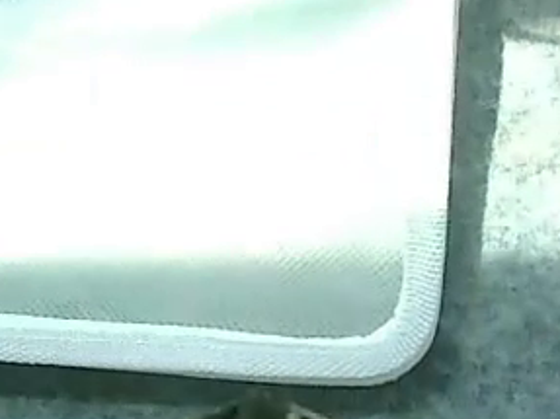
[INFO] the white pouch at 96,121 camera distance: 11 in
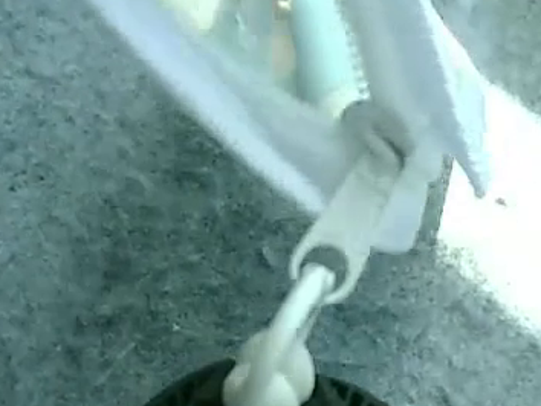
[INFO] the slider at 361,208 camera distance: 5 in
